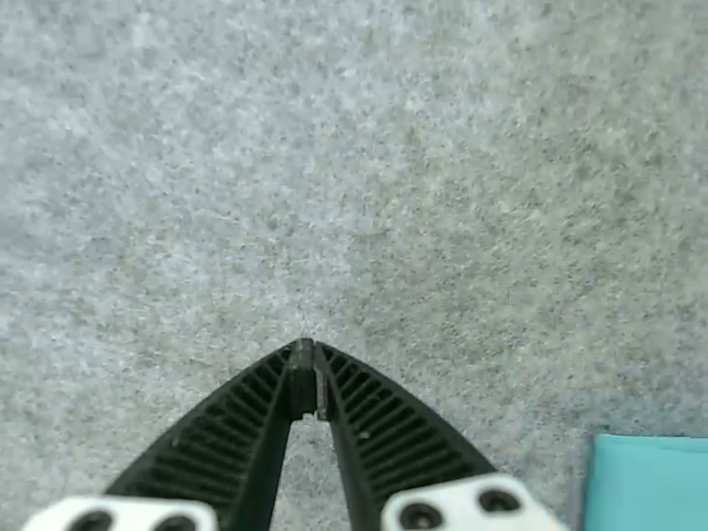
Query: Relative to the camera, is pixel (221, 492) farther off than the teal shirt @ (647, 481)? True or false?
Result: False
